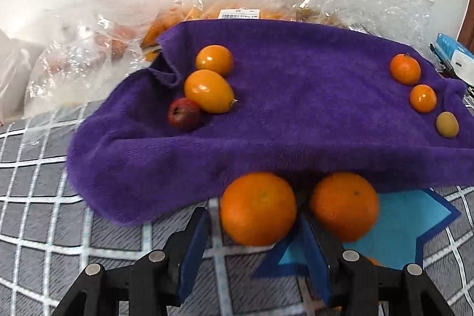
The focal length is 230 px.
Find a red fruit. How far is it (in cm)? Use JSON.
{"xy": [183, 111], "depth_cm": 14.6}
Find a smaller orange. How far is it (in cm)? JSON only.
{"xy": [422, 97], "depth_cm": 17.9}
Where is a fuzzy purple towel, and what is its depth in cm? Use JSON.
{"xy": [321, 104], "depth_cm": 18.5}
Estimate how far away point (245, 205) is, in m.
0.102
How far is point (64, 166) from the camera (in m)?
0.138
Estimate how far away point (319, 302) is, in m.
0.094
